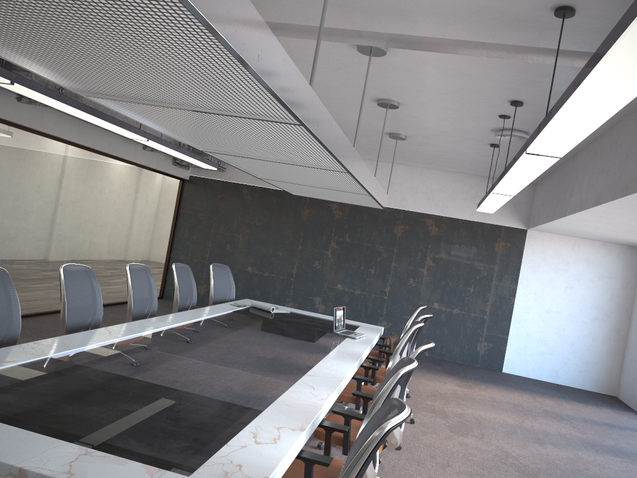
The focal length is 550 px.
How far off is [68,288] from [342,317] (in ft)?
9.61

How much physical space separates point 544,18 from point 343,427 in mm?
2839

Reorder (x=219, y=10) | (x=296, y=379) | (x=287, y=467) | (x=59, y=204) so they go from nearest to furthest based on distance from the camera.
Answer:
(x=219, y=10) < (x=287, y=467) < (x=296, y=379) < (x=59, y=204)

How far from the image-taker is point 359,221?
10.3 meters

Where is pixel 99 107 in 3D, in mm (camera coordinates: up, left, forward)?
(1534, 2557, 6432)

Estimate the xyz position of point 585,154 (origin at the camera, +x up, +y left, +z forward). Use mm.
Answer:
(994, -3121, 6459)

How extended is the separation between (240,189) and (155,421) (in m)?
8.49

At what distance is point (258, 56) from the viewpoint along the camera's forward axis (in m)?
2.09

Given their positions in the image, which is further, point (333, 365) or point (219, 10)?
point (333, 365)

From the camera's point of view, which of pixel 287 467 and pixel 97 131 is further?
pixel 97 131

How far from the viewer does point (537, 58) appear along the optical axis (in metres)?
3.60

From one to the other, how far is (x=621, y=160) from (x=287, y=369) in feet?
11.7

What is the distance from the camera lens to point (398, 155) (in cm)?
928

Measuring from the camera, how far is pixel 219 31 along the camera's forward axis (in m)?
1.73

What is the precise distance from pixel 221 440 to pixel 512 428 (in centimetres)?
476

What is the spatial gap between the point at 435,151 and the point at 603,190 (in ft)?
10.6

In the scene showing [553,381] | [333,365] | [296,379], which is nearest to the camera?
[296,379]

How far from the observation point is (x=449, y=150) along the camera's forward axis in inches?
320

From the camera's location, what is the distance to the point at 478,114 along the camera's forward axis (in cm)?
595

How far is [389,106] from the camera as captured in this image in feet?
20.0

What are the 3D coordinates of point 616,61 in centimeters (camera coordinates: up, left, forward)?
(58, -97, 180)

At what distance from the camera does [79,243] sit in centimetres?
822

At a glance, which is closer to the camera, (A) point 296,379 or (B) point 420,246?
(A) point 296,379
